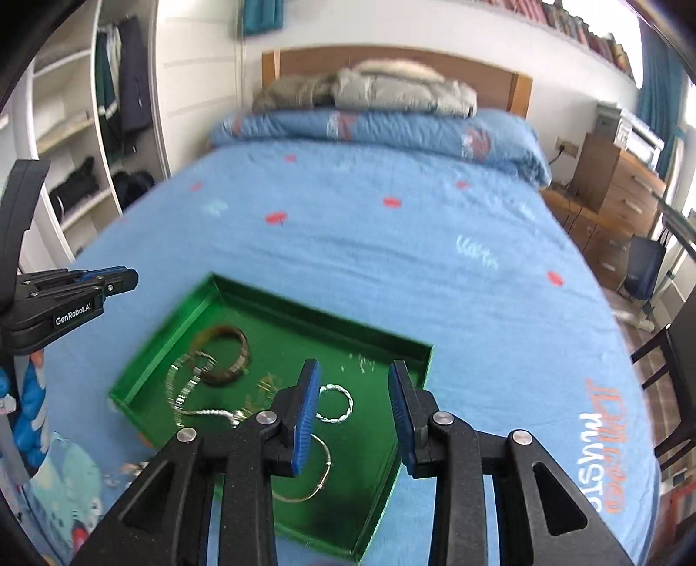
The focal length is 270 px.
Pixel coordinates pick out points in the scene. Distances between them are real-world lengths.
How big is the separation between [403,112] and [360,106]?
0.171 metres

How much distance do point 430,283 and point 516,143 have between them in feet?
3.013

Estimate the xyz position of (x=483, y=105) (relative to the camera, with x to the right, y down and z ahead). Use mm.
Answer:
(691, -1029, 1045)

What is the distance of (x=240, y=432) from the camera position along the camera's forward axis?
0.069 meters

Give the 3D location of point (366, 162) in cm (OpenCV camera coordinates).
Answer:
(4.0, -42.8, 77.9)

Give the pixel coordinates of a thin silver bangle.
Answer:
(322, 470)

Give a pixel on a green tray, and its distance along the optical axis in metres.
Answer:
(165, 344), 0.268 metres

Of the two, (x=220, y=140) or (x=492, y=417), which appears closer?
(x=492, y=417)

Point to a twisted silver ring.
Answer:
[341,405]

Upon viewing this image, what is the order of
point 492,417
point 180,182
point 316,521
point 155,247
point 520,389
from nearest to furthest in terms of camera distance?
point 316,521, point 492,417, point 520,389, point 155,247, point 180,182

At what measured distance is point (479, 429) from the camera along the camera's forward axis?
0.231m

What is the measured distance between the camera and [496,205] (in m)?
0.637

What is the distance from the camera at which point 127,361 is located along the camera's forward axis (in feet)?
0.835

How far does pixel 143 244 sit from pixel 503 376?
70.0 cm

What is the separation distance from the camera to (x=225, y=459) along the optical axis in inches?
2.45

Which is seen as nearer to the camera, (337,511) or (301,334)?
(337,511)

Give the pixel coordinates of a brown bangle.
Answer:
(230,344)

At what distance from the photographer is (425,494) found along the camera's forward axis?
0.614 ft

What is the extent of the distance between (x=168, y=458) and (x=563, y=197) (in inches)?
62.75

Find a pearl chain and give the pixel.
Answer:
(180, 400)

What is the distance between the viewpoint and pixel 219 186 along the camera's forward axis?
25.02 inches

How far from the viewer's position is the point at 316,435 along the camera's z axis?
22.6 cm
